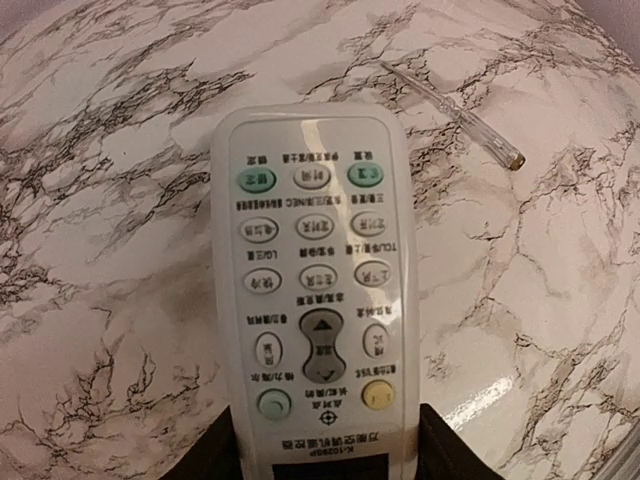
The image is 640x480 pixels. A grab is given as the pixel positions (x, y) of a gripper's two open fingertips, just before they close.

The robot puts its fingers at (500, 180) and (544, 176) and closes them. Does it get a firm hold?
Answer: No

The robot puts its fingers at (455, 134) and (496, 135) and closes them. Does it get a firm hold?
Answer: No

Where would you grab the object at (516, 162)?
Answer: [[497, 160], [528, 160]]

